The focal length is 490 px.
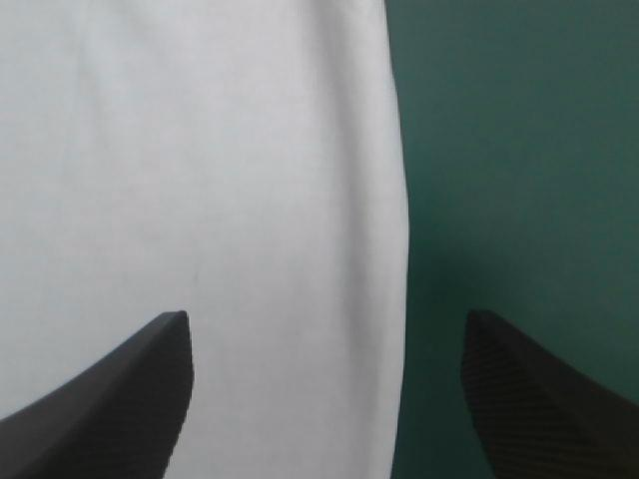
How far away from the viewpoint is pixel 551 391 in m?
0.083

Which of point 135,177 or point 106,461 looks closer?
point 106,461

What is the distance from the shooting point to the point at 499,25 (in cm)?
18.5

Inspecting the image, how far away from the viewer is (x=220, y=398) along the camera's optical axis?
0.658ft

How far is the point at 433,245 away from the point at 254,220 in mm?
71

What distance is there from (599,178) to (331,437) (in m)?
0.142

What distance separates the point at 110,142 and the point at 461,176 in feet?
0.464

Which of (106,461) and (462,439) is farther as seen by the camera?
(462,439)

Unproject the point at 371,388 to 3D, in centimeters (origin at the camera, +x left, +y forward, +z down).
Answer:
(-2.1, 19.5, 6.8)

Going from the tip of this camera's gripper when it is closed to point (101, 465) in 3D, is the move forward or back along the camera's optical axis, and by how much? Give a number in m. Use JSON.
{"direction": "back", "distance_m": 0.046}

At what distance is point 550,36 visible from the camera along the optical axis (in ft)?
0.601

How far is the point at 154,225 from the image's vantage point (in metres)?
0.202

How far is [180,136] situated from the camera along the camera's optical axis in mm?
199

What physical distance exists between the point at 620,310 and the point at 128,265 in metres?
0.191

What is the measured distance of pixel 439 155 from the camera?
18.9 centimetres

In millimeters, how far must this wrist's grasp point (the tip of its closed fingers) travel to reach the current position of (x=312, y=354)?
77

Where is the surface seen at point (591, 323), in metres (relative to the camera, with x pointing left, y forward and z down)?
(-0.101, 0.185, 0.040)

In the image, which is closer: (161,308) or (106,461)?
(106,461)

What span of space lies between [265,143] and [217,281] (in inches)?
2.33

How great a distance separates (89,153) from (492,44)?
0.165m

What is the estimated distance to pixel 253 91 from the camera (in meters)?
0.195

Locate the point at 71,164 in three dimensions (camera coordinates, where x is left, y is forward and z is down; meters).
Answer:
(0.102, 0.206, -0.022)

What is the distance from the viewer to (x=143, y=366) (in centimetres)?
9.3

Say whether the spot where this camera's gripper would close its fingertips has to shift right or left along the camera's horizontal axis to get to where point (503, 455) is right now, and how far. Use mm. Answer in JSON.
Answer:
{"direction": "right", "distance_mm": 36}

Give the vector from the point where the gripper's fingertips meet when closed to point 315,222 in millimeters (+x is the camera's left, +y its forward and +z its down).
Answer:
(3, 71, -30)
